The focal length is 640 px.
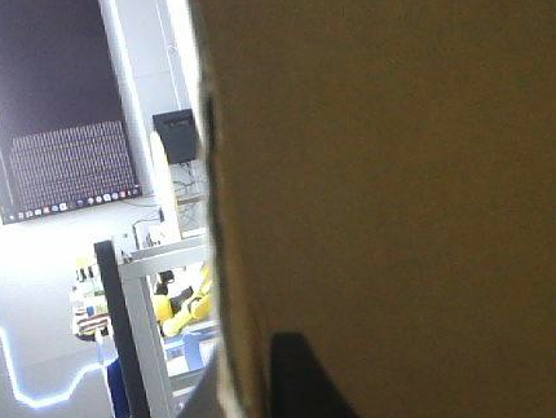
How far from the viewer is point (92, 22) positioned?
516.9cm

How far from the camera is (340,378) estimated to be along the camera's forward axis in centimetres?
17.5

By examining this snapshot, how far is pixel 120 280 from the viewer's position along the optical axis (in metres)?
1.75

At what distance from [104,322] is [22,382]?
300.8cm

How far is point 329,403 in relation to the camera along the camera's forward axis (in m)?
0.09

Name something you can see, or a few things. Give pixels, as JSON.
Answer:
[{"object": "board", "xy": [470, 193]}]

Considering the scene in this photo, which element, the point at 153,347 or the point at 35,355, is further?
the point at 35,355

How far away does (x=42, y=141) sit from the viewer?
5.10 m

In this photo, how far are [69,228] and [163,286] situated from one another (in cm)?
189.9

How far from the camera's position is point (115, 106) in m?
5.21

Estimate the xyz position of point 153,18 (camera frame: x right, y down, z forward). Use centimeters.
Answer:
(-101.7, -155.0, 520.3)

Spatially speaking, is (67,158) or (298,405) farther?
(67,158)

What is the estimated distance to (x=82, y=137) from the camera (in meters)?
5.16

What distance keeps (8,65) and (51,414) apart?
282.2 centimetres

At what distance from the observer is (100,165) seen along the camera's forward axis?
519.2 cm

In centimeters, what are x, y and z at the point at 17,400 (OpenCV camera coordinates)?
(-208.5, 153.4, 508.3)

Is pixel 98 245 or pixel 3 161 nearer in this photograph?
pixel 98 245

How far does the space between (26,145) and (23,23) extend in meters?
0.96
